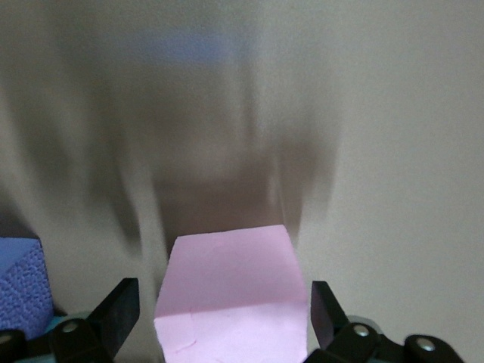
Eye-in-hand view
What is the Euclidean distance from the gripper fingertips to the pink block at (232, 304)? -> Approx. 5.0 cm
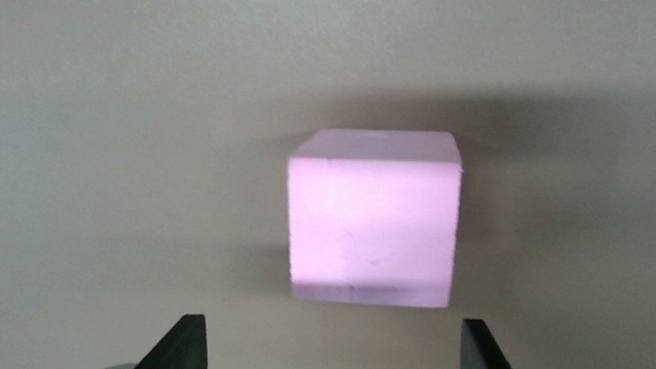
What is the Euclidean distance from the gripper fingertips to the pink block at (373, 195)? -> Approx. 5.8 cm
